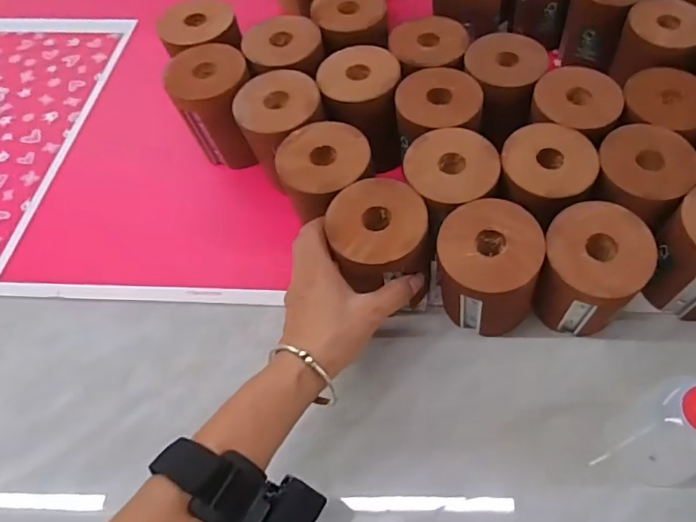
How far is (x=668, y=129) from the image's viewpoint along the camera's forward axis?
0.377 metres

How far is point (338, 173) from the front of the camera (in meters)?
0.416

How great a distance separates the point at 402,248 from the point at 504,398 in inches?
6.18

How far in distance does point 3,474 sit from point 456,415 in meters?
0.360

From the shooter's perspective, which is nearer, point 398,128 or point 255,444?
point 255,444

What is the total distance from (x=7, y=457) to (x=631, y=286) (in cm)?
50.2

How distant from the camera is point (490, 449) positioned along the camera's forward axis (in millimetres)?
389

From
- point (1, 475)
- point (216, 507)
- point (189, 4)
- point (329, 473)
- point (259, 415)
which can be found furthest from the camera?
point (189, 4)

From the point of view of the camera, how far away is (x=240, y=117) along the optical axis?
1.540 ft

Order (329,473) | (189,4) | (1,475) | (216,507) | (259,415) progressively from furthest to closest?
(189,4) → (1,475) → (329,473) → (259,415) → (216,507)

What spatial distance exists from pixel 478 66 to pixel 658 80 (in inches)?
6.50

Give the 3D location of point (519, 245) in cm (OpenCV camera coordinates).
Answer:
(12.8, -1.1, 35.2)

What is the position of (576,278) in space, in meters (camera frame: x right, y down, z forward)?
(0.164, 0.013, 0.333)

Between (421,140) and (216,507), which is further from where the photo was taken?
(421,140)

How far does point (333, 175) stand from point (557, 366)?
0.809 ft

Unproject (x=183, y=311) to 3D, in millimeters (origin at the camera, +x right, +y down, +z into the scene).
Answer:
(-144, 46, 485)

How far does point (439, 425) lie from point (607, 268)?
0.599 ft

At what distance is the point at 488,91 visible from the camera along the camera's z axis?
0.444 meters

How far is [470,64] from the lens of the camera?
460 mm

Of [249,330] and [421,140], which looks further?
[249,330]

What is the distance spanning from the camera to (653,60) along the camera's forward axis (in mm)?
481

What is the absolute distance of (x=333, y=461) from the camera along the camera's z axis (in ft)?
1.271

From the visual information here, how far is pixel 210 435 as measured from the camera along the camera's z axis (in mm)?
307
